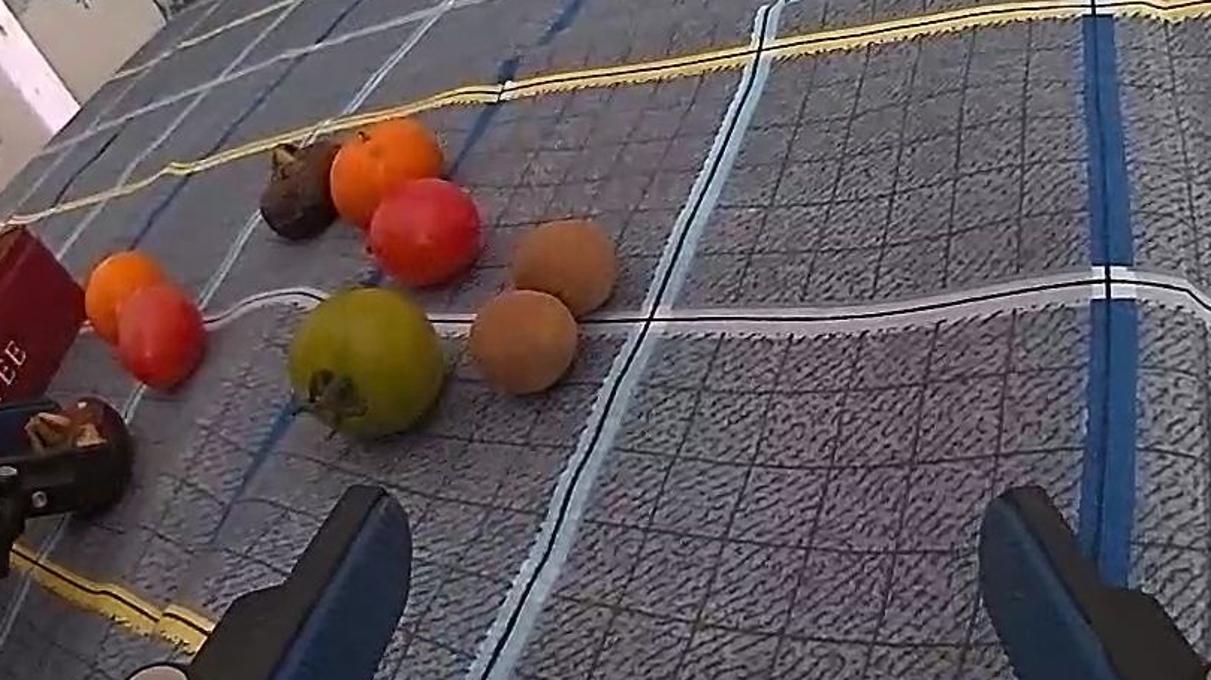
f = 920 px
For grasp planning purposes, which is wider in reality, the green fruit at (370,363) or the dark fruit at (528,337)?
1: the green fruit 2: the dark fruit
1: the green fruit
Determine whether the green fruit at (370,363) must move left or right to become horizontally centred in the image.
1: right 2: left
1: right
To move the dark fruit at (528,337) onto the spot where the green fruit at (370,363) is, which way and how far in camera left/right, up/down and forward/back?
1: 3.7 centimetres to the left; 0.7 centimetres down; 0.2 centimetres back 2: 3.7 centimetres to the right; 0.7 centimetres down; 0.2 centimetres back
1: 3.7 centimetres to the left; 0.7 centimetres down; 0.2 centimetres back
